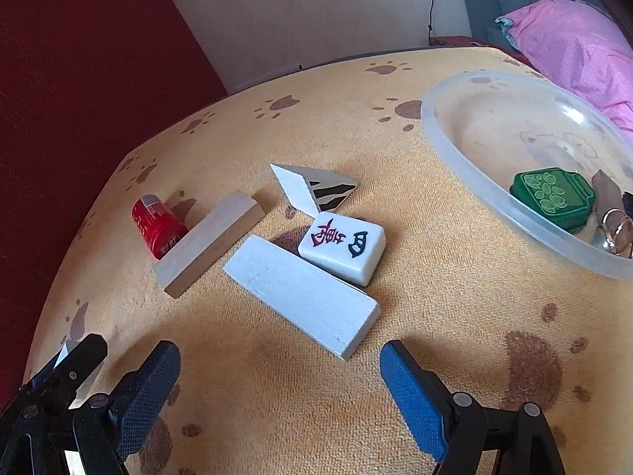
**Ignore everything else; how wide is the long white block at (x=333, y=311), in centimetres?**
3.0

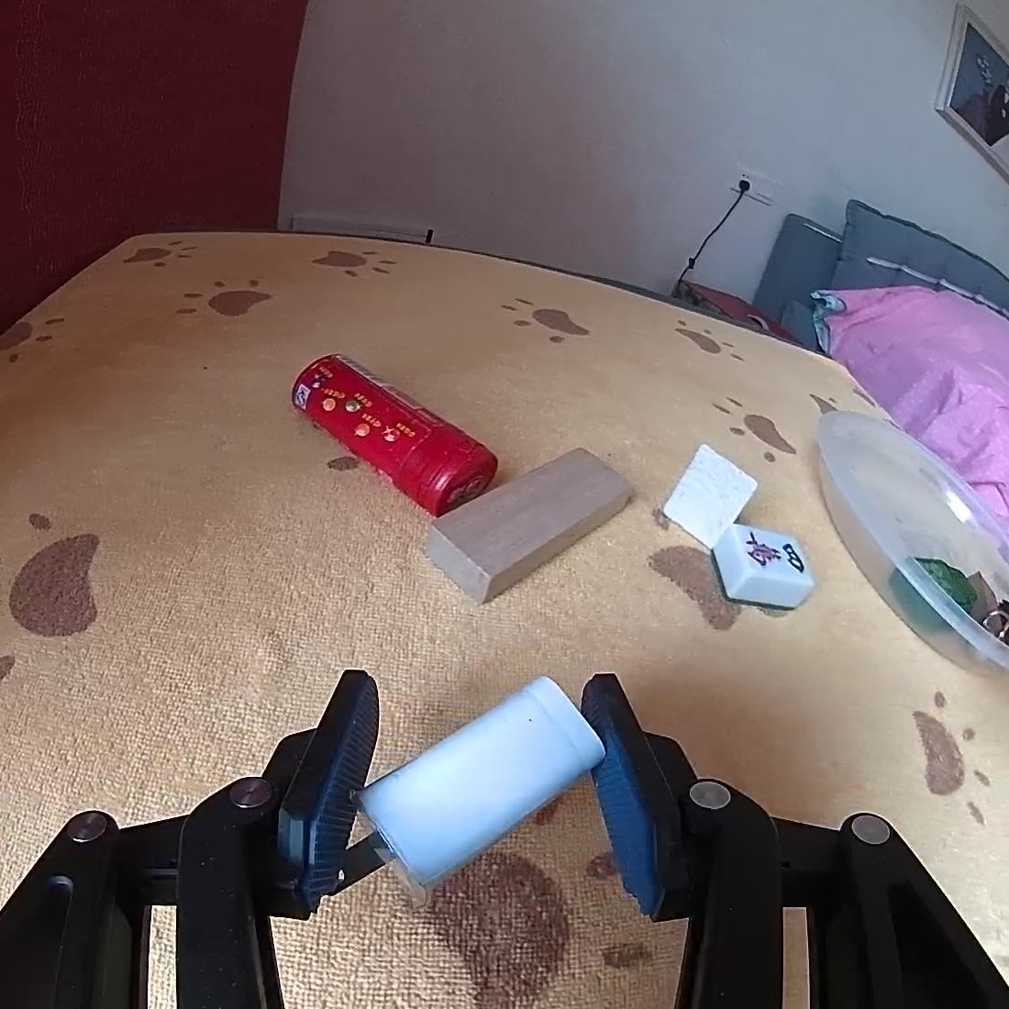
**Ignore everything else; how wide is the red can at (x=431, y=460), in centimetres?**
2.9

